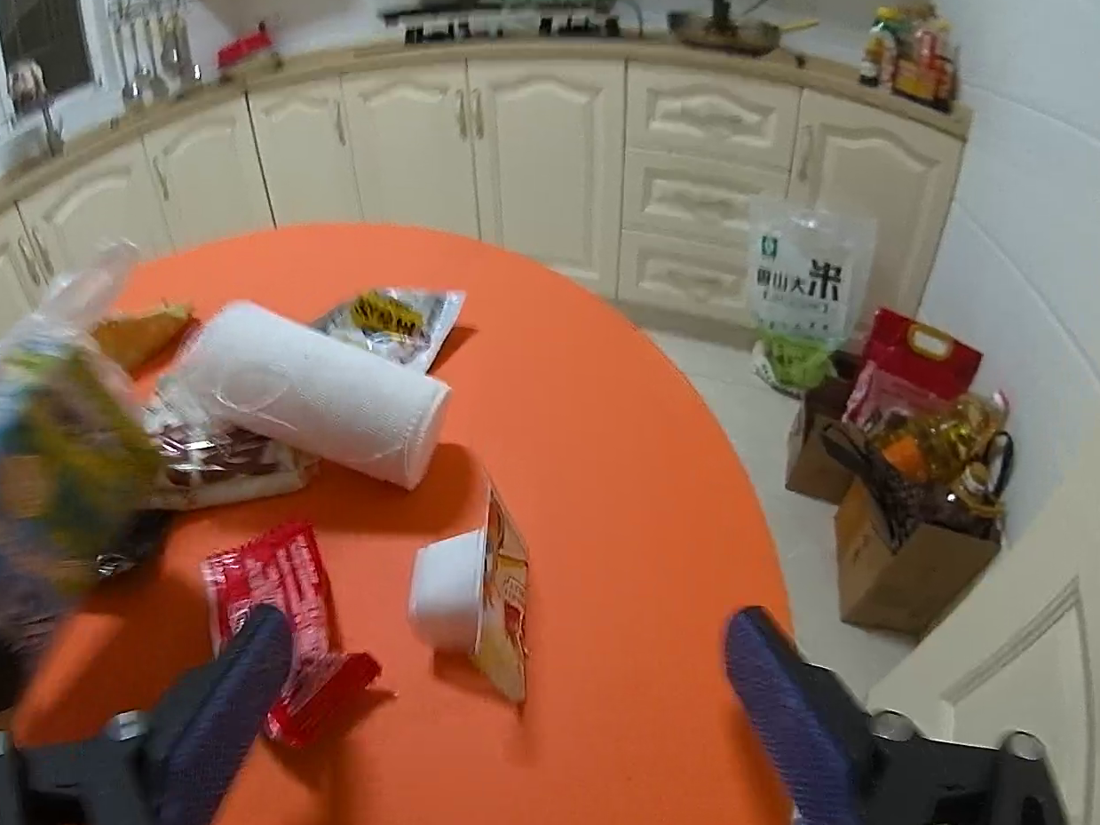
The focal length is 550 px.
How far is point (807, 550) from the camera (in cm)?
102.3
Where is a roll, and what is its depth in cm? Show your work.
Location: (276, 377)
Endpoints: (290, 444), (333, 339)
Apparent span = √((333 − 290)² + (444 − 339)²) = 113 px
Physical span ≈ 3.5 cm
Depth = focal length × physical span ÷ apparent span = 550 × 3.5 ÷ 113 = 17.0 cm
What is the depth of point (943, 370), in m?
0.826
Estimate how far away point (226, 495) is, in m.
0.171
